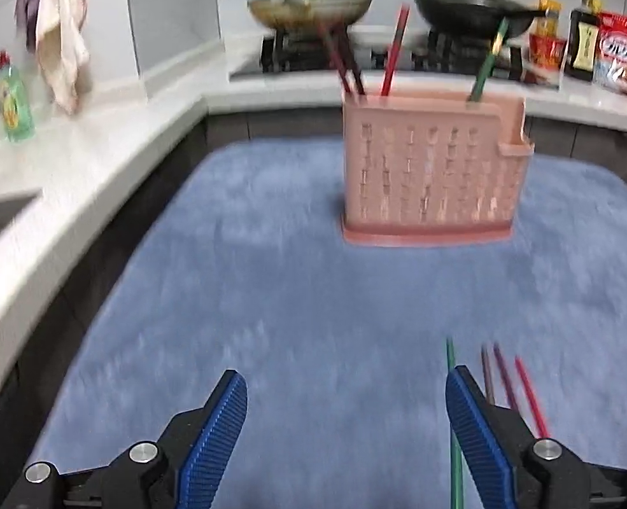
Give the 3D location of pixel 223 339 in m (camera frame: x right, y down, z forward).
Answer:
(-0.071, 0.066, 0.299)

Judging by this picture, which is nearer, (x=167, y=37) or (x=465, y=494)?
(x=465, y=494)

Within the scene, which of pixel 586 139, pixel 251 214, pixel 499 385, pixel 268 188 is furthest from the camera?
pixel 586 139

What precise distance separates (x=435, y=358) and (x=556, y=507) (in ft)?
0.759

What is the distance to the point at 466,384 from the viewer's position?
99 millimetres

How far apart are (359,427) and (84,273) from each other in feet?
1.137

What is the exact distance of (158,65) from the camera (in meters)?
0.770

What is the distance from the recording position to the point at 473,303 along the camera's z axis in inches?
12.33

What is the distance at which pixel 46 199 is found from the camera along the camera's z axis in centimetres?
40.8

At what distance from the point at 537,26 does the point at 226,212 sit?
1.234 meters

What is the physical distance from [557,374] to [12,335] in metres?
0.452

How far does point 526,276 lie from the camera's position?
1.100 feet

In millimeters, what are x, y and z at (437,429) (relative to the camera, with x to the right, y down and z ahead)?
(80, 114, 227)

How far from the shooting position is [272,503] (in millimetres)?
196

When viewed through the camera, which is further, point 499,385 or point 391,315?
point 391,315

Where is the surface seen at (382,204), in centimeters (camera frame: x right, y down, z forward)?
(6.5, -4.7, 36.4)

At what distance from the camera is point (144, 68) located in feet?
2.339

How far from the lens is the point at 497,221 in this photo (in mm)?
372

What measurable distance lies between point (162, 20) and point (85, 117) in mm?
288

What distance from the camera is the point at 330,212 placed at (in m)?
0.436

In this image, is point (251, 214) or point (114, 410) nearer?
point (114, 410)

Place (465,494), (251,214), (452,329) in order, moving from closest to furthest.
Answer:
(465,494)
(452,329)
(251,214)

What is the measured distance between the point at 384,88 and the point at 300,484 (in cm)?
33.3
